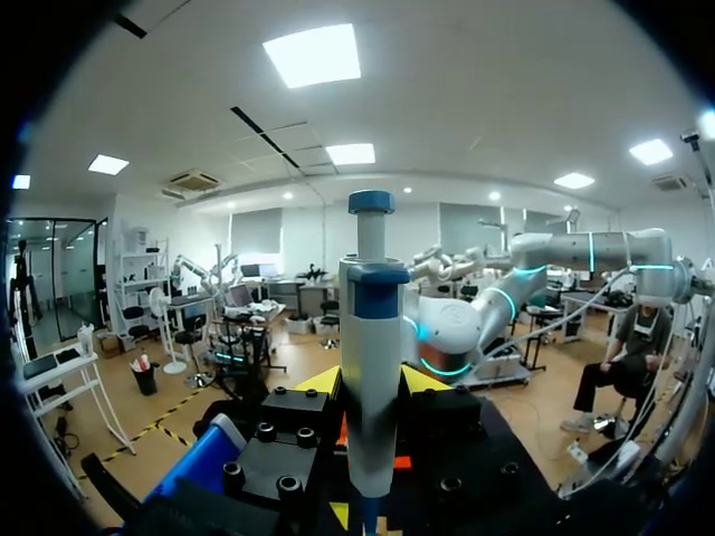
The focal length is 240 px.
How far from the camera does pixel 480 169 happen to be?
3.119 m

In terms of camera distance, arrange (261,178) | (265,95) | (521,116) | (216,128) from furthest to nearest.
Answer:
(261,178)
(216,128)
(521,116)
(265,95)

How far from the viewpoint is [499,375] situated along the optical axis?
6.214ft

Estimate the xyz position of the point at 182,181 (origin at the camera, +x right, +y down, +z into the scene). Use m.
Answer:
(-2.993, -1.584, 2.696)

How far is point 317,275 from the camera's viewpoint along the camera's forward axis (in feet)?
14.769

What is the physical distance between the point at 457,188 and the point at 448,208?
113.5 centimetres

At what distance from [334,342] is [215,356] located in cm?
167.9

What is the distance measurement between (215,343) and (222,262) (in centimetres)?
112.7

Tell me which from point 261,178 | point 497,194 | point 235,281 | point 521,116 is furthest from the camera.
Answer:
point 497,194

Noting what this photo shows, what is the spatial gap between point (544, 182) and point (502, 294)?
13.773 ft

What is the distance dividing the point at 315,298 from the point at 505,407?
333.2 centimetres

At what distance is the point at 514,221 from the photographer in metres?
5.033

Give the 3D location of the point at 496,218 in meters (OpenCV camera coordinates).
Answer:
(3.095, -1.486, 5.018)

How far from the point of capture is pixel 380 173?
11.600ft

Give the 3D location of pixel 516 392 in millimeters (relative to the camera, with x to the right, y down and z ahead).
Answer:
(1391, 1062, 1728)

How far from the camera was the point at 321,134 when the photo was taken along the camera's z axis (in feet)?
7.467

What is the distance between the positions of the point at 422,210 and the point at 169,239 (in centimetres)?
560.9

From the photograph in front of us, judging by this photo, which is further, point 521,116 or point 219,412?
point 521,116

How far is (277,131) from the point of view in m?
2.049

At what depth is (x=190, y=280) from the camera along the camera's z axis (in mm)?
3962

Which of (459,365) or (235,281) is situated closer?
(459,365)

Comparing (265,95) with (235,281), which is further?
(235,281)

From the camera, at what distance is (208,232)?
487.0 cm
